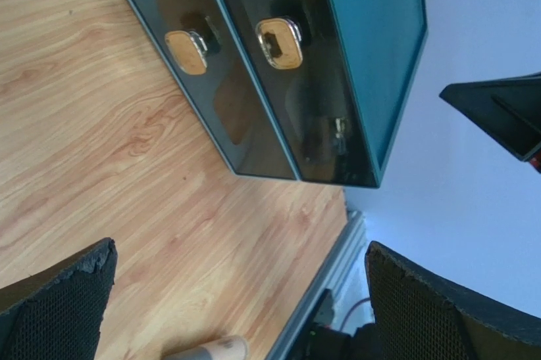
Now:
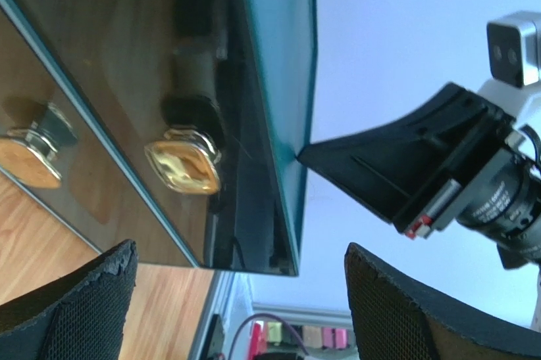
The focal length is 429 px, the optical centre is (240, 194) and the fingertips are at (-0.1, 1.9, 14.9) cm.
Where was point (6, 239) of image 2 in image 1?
[169, 121]
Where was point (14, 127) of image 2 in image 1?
[185, 28]
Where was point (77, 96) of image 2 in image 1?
[223, 2]
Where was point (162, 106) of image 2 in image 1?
[270, 7]
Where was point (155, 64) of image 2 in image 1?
out of view
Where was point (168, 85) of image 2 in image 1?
out of view
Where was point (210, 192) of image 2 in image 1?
[295, 69]
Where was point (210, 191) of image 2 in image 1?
[295, 67]
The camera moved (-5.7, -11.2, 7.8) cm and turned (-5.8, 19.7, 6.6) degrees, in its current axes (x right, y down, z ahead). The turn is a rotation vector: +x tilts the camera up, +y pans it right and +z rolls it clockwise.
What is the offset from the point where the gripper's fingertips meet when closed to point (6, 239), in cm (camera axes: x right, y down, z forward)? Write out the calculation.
In image 1: (169, 121)
Lens distortion: small
Corrected for the turn = (169, 121) rotated by (5.8, -19.7, -6.6) degrees = (-15, 81)
Shift in y = 81 − 239 = -158 px
Pixels from centre = 81 − 194 = -113 px
Depth = (focal length × move down − pixels from centre × move ahead) / shift = (429 × (-11.2) − (-113) × 7.8) / (-158) = (-4804.8 − (-881.4)) / (-158) = -3923.4 / (-158) = 24.8 cm
Right of the camera ≈ -13.7 cm
Down from the camera ≈ 2.7 cm
From the fingertips = (right, down, depth) − fingertips = (-13.7, 2.7, 24.8) − (-0.1, 1.9, 14.9) = (-13.6, 0.8, 9.9) cm
If I closed now, would that point be between the fingertips? no
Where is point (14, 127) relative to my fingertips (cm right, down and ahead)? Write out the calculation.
In image 1: (185, 28)
Lens distortion: small
Corrected for the turn = (185, 28) rotated by (5.8, -19.7, -6.6) degrees = (-12, -31)
Shift in y = -31 − 127 = -158 px
Pixels from centre = -31 − 194 = -225 px
Depth = (focal length × move down − pixels from centre × move ahead) / shift = (429 × (-11.2) − (-225) × 7.8) / (-158) = (-4804.8 − (-1755)) / (-158) = -3049.8 / (-158) = 19.3 cm
Right of the camera = (x − centre x) × depth / focal length = (14 − 240) × 19.3 / 429 = -10.2 cm
Down from the camera = (y − centre y) × depth / focal length = (127 − 194) × 19.3 / 429 = -3.0 cm
From the fingertips = (right, down, depth) − fingertips = (-10.2, -3.0, 19.3) − (-0.1, 1.9, 14.9) = (-10.1, -4.9, 4.4) cm
If I closed now, would that point be between the fingertips? no
